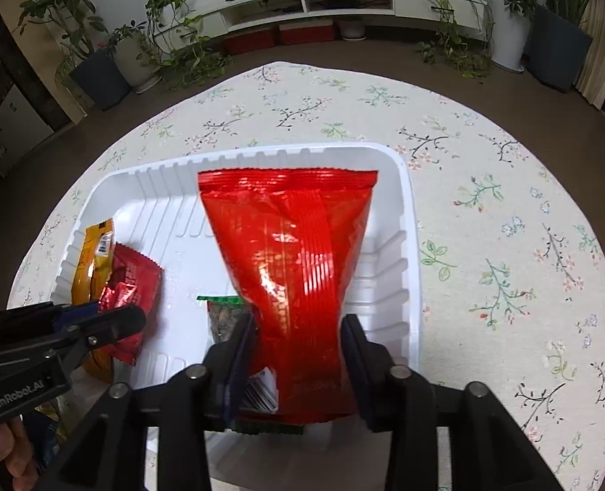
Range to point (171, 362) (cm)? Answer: 14.6
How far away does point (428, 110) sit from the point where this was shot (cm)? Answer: 21.8
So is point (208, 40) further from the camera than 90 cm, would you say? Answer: yes
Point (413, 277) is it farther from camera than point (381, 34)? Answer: no
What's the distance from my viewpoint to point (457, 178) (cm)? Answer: 17.5
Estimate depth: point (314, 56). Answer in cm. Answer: 126.7
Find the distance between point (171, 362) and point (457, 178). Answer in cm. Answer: 23.8
